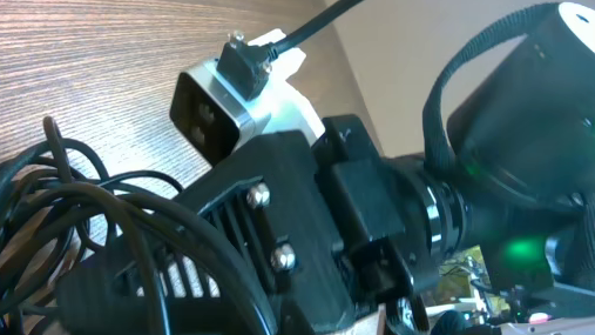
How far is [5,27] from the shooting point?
186 mm

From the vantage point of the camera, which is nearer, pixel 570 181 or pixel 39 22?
pixel 570 181

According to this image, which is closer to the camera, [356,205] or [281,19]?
[356,205]

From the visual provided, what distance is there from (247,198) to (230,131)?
39mm

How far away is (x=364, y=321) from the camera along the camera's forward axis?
0.505 m

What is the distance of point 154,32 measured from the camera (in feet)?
0.962

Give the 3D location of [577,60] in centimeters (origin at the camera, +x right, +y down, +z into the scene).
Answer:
(8.9, -3.4, 12.7)

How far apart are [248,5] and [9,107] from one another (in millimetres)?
353

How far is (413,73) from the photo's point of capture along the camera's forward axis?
2.838ft

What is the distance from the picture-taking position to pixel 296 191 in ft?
0.397

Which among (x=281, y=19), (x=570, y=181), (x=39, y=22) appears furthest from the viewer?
(x=281, y=19)

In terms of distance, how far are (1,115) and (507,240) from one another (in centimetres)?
24.2

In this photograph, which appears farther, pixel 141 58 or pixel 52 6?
pixel 141 58

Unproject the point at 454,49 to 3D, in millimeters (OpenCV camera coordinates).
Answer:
(329, -246, 828)

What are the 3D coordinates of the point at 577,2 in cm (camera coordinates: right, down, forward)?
(51.9, -30.4, 74.4)

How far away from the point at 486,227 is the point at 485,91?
5.8 cm

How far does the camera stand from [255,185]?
0.121 metres

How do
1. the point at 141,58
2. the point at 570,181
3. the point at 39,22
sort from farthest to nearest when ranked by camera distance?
the point at 141,58
the point at 39,22
the point at 570,181

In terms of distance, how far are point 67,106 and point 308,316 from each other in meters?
0.182

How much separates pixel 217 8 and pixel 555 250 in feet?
1.196

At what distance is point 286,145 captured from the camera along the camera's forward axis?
0.127m

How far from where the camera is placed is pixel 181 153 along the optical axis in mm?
278

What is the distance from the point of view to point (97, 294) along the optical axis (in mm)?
100
